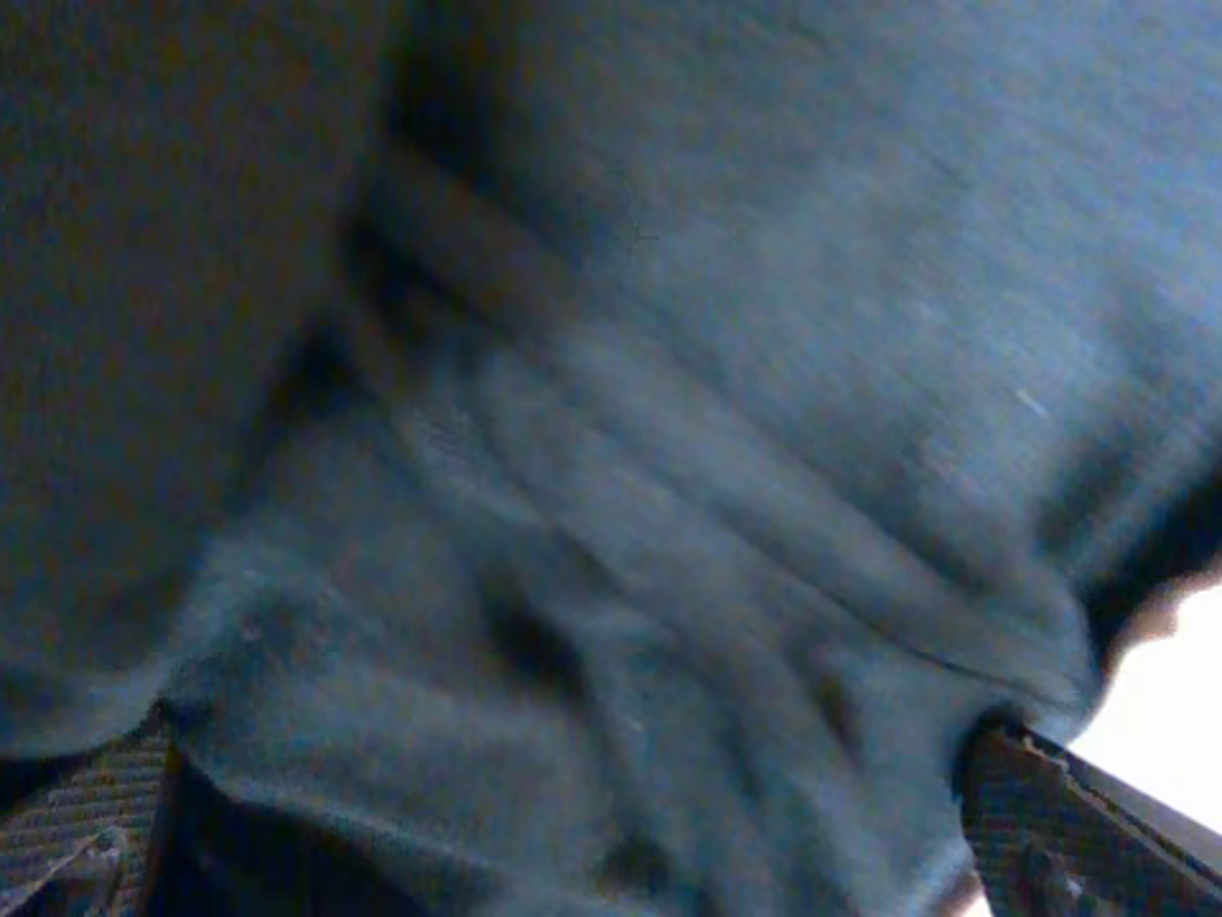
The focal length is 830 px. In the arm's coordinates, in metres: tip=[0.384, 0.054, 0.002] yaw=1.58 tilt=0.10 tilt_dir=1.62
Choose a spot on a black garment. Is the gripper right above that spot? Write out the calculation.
Black garment: at (843, 284)
Where the gripper would land: (567, 733)
Gap right in the image ≈ 0.027 m
Gap up in the image ≈ 0.053 m
Image right, in the arm's axes = (cos(yaw), sin(yaw)) = (cos(1.58), sin(1.58)) = (-0.009, 1.000)
Image up, in the arm's axes = (-sin(yaw), cos(yaw)) = (-1.000, -0.009)
Move = gap right × image right + gap up × image up = 0.027 × (-0.009, 1.000) + 0.053 × (-1.000, -0.009) = (-0.053, 0.027) m
Goal = tip + move = (0.384, 0.054) + (-0.053, 0.027) = (0.331, 0.081) m
Length of the move = √((-0.053)² + 0.027²) = 0.059 m
Lined up (within 0.02 m)? 0.059 ≥ 0.02, so no
